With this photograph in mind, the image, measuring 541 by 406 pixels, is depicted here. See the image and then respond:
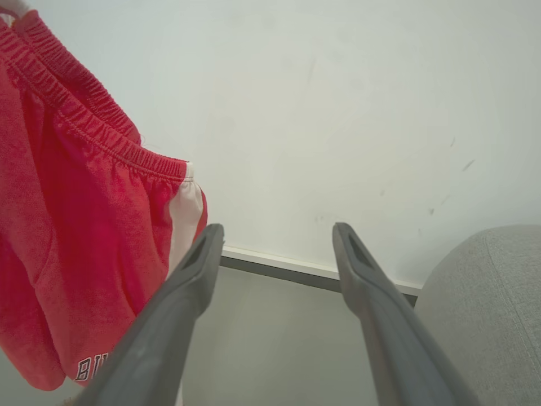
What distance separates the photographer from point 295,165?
53.1 centimetres

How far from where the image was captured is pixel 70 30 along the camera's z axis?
575mm

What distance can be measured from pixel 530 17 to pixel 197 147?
22.32 inches

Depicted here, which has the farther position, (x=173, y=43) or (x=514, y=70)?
(x=173, y=43)

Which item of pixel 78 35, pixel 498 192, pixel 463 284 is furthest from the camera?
pixel 78 35

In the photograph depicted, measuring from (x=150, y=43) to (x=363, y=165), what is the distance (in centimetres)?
44.9

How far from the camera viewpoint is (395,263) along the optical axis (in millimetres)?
545

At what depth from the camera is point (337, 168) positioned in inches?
19.82

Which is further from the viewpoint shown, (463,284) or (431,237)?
(431,237)

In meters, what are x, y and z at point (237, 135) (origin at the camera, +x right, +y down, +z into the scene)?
(-0.064, -0.131, 0.549)

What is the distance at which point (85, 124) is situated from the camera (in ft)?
0.566

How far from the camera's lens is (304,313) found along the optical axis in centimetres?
59.8

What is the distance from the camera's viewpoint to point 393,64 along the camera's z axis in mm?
403

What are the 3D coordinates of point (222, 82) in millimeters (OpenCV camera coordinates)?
(-86, -217, 513)

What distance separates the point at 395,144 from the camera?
449 millimetres

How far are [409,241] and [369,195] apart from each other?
0.125 meters

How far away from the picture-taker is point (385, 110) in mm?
433

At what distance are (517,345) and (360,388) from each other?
1.092ft

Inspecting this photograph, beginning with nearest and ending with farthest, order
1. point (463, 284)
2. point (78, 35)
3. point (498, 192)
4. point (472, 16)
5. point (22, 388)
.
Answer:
point (463, 284), point (472, 16), point (498, 192), point (22, 388), point (78, 35)

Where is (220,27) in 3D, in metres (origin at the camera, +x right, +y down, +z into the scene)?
(-0.082, -0.288, 0.471)

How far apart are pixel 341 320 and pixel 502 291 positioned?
382 mm

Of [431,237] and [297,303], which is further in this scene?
[297,303]

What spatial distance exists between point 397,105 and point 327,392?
501mm
